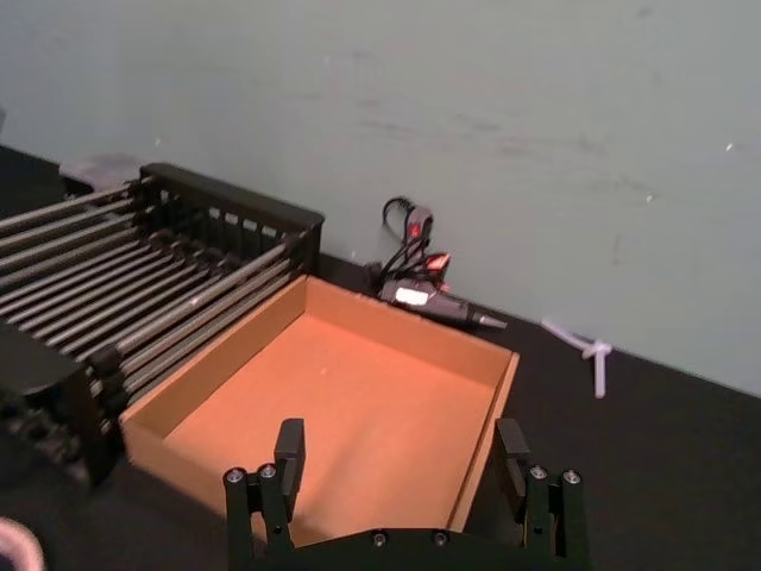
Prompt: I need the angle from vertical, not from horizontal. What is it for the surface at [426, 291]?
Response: 45°

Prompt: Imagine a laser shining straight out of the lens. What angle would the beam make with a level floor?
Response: 31°

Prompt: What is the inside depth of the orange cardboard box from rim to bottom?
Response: 1.4 inches

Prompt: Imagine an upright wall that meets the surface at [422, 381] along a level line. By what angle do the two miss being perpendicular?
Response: 1°

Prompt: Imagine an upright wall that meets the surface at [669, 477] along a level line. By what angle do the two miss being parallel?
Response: 90°

